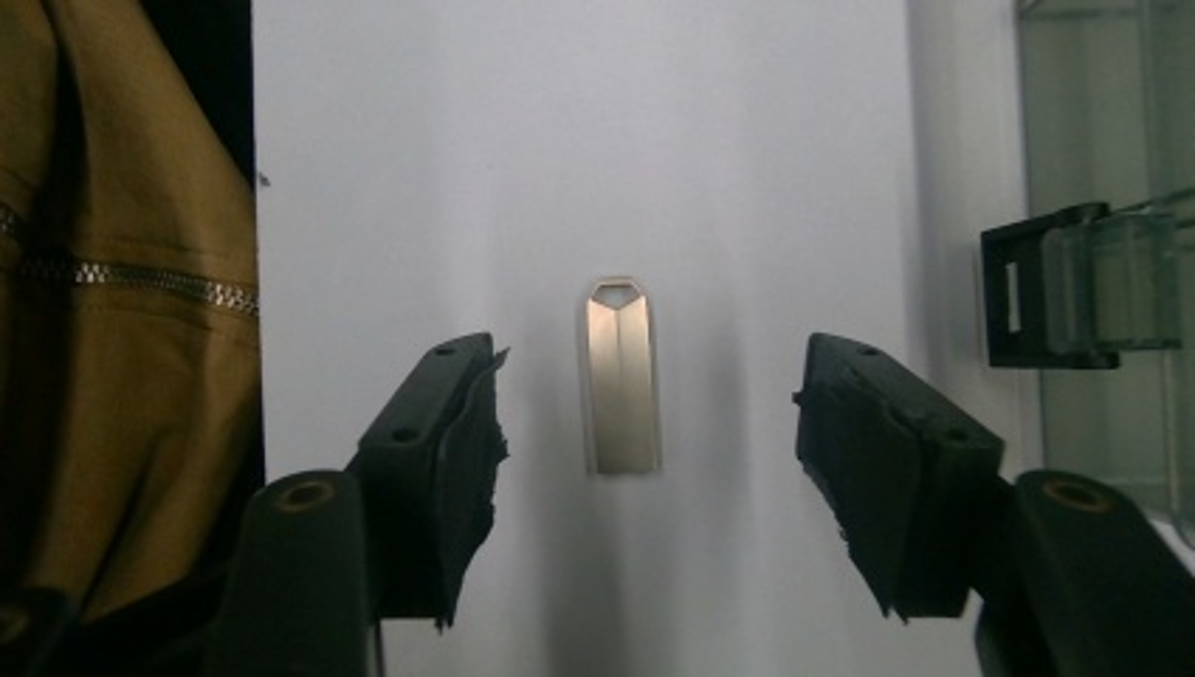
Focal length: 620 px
length the small silver metal USB stick please
Answer: about 4 cm
how far away is the small silver metal USB stick from the camera in this shot
Answer: about 12 cm
